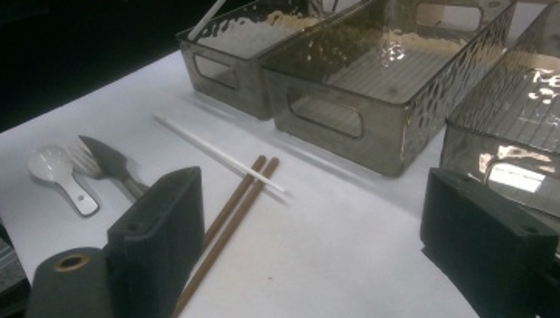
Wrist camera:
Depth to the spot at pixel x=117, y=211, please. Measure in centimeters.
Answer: It's roughly 31.7 centimeters from the lens.
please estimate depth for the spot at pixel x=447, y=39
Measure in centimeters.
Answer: Roughly 44.5 centimeters from the viewpoint.
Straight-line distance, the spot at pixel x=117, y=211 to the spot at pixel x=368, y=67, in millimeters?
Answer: Approximately 345 millimeters.
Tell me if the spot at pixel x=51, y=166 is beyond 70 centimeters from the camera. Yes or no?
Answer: no
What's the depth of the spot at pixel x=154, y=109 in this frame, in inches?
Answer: Around 17.9 inches.
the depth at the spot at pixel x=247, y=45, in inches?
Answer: Maybe 20.3 inches.
